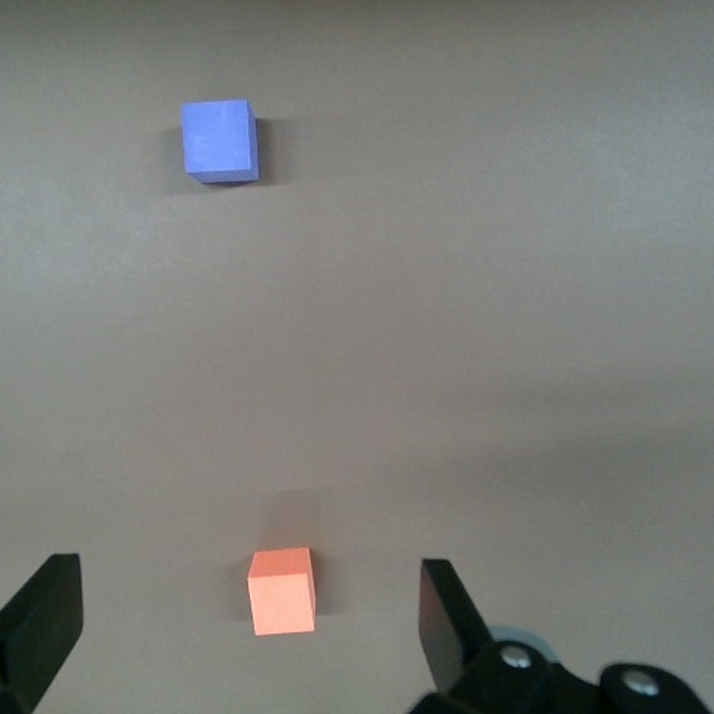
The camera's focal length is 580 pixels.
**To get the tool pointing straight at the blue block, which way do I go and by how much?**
Needs 5.2 cm to the left and 22.1 cm up to point at the blue block.

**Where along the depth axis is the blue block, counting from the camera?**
Estimated at 50.9 cm.

